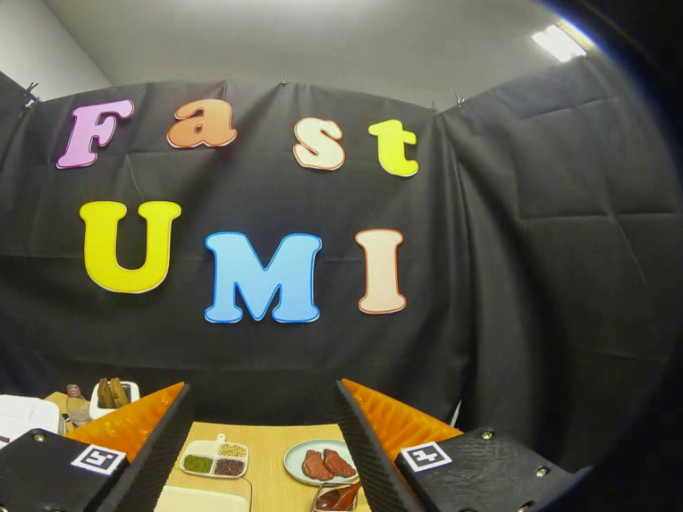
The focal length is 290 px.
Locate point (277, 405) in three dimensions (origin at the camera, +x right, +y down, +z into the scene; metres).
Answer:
(-0.168, 0.523, 0.764)

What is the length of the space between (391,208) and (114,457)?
1.015 metres

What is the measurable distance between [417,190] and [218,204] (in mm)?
717

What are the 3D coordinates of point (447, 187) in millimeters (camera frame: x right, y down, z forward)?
(439, -305, 1075)

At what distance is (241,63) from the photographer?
1670 millimetres

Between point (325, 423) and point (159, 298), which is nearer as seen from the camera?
point (159, 298)

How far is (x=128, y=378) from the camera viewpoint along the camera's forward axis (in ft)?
2.014

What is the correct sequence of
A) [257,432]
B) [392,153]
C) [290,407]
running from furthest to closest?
[392,153], [290,407], [257,432]

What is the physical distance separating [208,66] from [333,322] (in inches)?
90.58

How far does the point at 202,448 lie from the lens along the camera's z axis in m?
0.483

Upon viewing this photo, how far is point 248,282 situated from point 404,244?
1.765ft

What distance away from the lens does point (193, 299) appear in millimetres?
724

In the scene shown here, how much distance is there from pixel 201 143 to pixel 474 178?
3.353ft

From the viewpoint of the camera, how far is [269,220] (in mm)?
834

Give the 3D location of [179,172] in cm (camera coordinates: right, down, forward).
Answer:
(-48.1, -30.6, 74.9)

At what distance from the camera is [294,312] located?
82.5 centimetres

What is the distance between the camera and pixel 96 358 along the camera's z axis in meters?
0.580

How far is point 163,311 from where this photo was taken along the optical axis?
0.687 meters

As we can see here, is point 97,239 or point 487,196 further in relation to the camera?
point 487,196

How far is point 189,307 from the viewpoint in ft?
2.354

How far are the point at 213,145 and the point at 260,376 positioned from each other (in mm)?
842

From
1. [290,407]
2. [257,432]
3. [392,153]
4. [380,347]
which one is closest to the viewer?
[257,432]

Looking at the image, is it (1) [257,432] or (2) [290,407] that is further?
(2) [290,407]
